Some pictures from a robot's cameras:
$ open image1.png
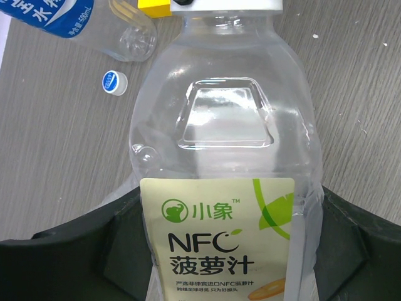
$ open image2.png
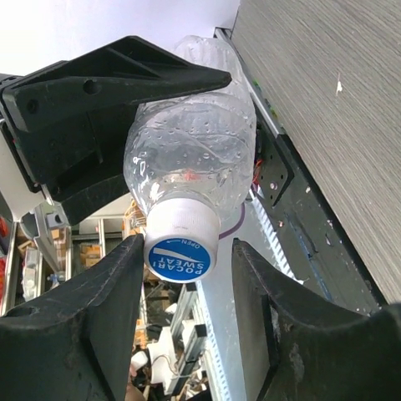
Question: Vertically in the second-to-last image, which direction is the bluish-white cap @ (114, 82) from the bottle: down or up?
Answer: Up.

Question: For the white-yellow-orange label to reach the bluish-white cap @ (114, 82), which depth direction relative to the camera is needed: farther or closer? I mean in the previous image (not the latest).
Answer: Farther.

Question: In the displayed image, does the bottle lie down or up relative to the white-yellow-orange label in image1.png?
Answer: Up.

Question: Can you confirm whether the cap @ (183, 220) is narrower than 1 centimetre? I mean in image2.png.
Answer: No.

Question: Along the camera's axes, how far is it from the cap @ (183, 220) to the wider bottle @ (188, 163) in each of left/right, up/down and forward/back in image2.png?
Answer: Right by 0.1 centimetres, up by 2.6 centimetres, forward by 3.2 centimetres.

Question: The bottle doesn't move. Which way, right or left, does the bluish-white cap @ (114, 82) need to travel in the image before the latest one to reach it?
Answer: Right.

